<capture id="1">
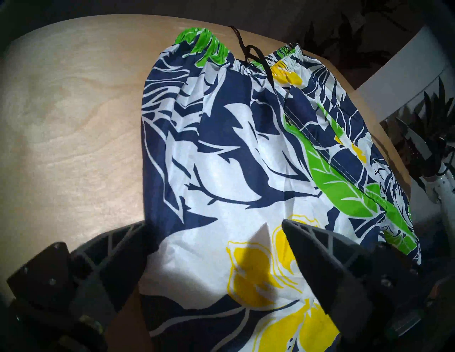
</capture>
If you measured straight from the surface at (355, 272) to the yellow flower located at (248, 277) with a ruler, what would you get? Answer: roughly 3.1 inches
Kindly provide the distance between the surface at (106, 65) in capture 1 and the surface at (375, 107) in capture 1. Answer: roughly 42.5 inches
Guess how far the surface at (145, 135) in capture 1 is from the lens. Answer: roughly 4.9 inches
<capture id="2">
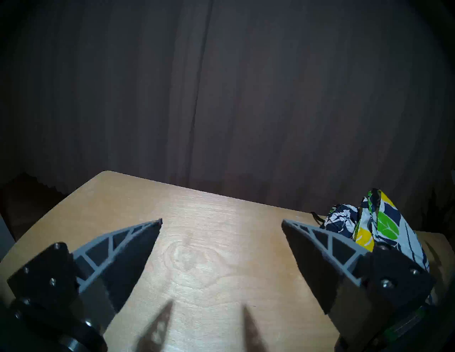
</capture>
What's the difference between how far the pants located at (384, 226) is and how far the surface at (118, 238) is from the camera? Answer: roughly 8.3 inches
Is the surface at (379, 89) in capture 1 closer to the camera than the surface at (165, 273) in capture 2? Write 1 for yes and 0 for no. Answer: 0
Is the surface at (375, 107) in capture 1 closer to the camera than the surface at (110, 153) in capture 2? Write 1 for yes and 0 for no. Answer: 1
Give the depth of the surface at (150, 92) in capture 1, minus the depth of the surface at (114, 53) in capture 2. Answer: -24.2 inches
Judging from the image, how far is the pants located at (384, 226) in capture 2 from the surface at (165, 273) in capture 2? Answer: roughly 16.0 inches
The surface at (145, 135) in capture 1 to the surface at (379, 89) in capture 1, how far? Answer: roughly 42.0 inches
